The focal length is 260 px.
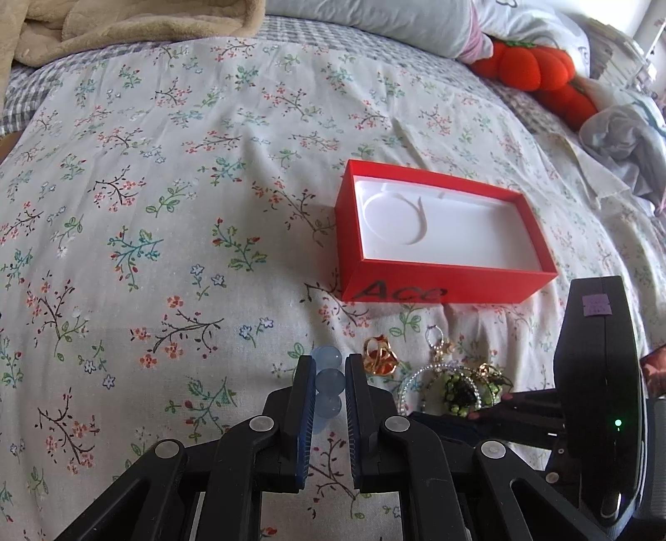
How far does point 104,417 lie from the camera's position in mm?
136

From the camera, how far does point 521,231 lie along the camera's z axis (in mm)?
248

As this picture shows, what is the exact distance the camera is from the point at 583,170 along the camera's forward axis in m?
0.443

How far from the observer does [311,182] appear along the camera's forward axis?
274mm

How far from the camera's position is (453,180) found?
24.0 centimetres

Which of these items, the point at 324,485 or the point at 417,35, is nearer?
the point at 324,485

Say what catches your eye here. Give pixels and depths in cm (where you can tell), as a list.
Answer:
- open red box [437, 286]: 21.4 cm
- pillow [374, 21]: 50.1 cm
- beige blanket [124, 25]
- pale blue bead bracelet [328, 381]
- orange plush pumpkin [532, 67]: 53.1 cm

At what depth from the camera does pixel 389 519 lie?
0.145 m

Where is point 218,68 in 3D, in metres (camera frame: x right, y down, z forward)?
(-0.157, -0.288, 0.322)

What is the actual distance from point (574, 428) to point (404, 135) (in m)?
0.380

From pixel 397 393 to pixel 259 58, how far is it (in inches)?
17.08

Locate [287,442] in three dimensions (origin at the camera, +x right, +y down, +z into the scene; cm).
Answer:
(-1.2, 4.3, 7.3)

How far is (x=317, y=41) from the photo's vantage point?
1.284 ft

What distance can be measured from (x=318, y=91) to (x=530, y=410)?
42.0 cm

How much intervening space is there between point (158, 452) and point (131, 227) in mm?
202

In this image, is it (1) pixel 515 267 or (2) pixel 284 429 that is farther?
(1) pixel 515 267

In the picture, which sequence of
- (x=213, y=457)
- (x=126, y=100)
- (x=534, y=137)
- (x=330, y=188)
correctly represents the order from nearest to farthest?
(x=213, y=457) → (x=330, y=188) → (x=126, y=100) → (x=534, y=137)

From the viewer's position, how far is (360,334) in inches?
8.44
